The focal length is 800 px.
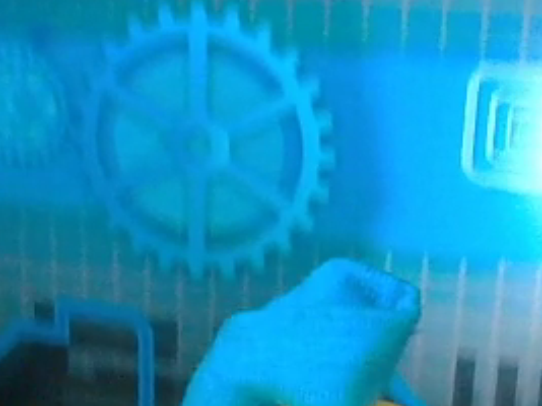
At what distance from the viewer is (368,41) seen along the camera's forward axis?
2.470ft

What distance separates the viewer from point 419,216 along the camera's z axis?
786 millimetres

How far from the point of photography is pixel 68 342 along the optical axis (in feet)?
3.078

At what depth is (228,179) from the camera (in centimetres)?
83.2

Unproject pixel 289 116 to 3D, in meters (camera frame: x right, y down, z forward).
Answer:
(0.019, -0.087, 0.795)

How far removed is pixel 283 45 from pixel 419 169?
0.181 metres

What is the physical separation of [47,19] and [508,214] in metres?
0.512

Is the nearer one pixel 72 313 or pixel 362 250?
pixel 362 250

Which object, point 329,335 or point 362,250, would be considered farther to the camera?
point 362,250

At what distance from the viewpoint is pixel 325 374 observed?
94 mm

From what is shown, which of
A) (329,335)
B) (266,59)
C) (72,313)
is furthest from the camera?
(72,313)

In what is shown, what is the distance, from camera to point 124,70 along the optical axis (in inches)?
32.65

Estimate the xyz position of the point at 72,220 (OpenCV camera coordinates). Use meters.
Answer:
(-0.216, 0.018, 0.894)

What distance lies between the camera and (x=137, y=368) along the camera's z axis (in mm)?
922

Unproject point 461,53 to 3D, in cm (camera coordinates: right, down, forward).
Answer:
(18.0, -14.1, 73.1)

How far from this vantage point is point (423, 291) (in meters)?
0.805

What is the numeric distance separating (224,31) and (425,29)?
7.86 inches

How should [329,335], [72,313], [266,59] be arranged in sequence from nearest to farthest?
[329,335]
[266,59]
[72,313]

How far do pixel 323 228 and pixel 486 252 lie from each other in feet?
0.540

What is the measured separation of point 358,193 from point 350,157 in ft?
0.125

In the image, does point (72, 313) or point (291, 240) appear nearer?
point (291, 240)

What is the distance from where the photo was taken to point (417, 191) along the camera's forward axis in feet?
2.557

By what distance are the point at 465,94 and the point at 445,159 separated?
6.6 centimetres
